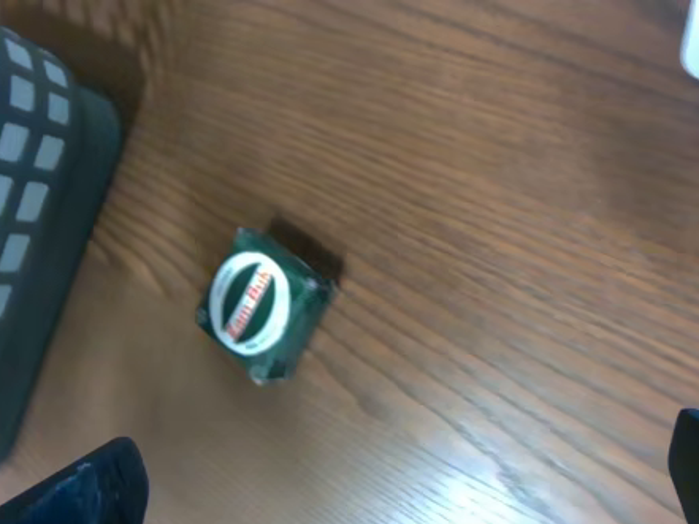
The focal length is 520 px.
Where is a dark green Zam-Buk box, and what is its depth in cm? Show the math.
Location: (262, 307)
Opposite edges: (236, 355), (291, 253)
Size in the image = √((291 − 236)² + (355 − 253)²) = 116 px
Real size ≈ 6.2 cm
Depth = focal length × real size ÷ size in the image = 520 × 6.2 ÷ 116 = 27.8 cm
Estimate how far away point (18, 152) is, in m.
0.300
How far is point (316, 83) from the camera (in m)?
0.300
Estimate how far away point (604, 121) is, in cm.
23.2
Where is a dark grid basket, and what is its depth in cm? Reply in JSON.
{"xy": [5, 136], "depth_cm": 28.9}
